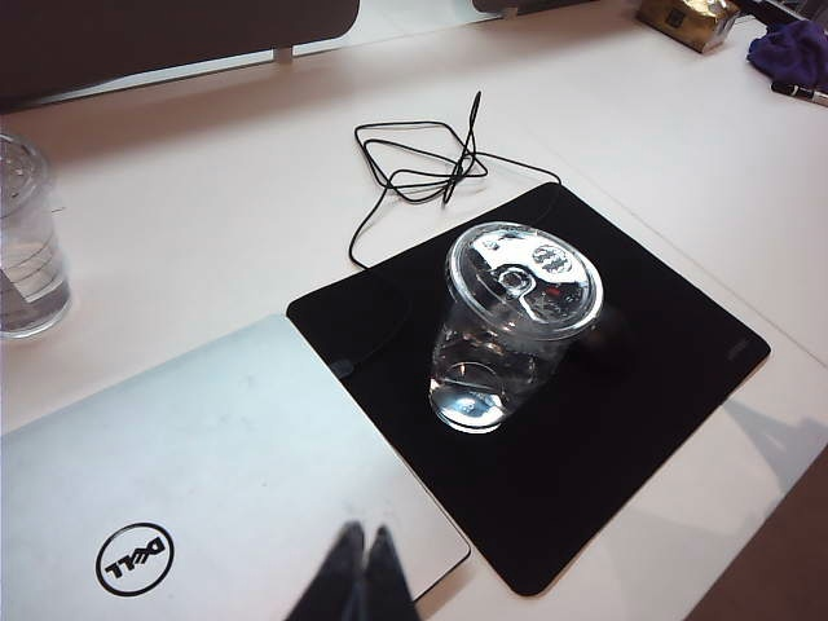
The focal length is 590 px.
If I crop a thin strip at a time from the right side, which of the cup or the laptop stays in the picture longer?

the laptop

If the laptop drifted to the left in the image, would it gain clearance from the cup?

yes

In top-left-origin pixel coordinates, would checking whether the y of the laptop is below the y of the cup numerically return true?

no

